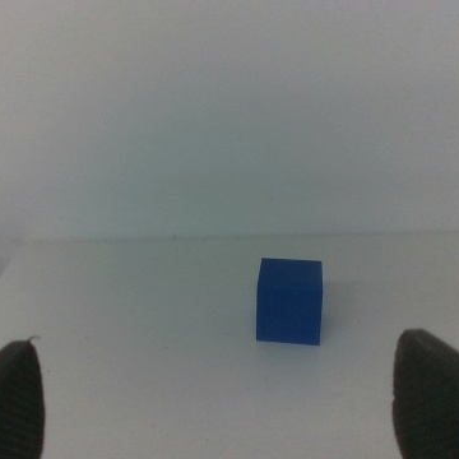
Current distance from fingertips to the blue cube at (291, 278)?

34.4 cm

